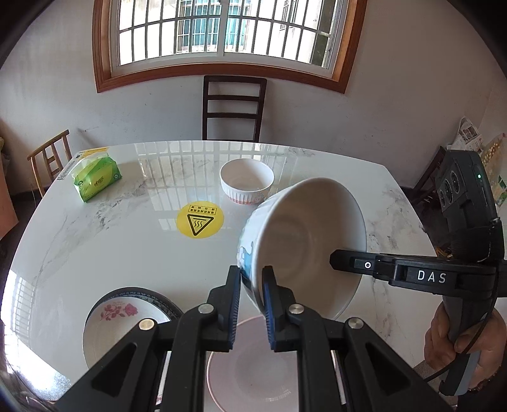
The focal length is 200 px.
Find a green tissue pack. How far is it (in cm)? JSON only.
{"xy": [94, 173], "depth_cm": 36.7}
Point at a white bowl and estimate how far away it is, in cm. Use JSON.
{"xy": [247, 181], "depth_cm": 45.4}
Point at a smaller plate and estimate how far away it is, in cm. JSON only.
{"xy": [250, 378], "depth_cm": 21.2}
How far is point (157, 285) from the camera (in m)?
0.289
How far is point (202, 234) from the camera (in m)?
0.363
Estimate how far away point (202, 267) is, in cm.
32.1
